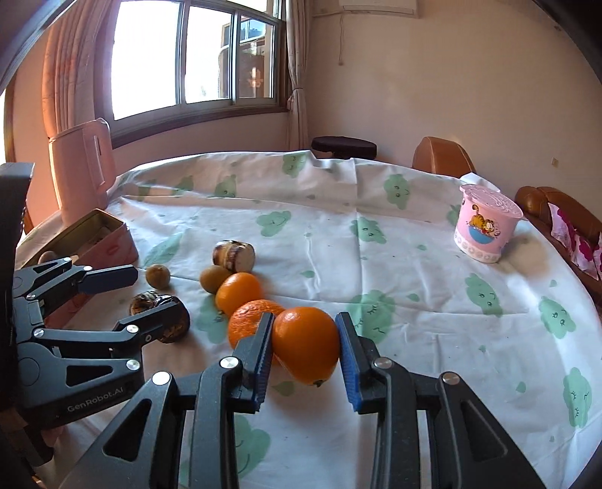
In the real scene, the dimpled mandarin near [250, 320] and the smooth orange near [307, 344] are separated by 6 cm, point to point.
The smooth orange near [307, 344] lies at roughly 9 cm from the camera.
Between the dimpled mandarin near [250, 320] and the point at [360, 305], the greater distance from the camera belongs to the point at [360, 305].
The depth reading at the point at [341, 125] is 211 cm.
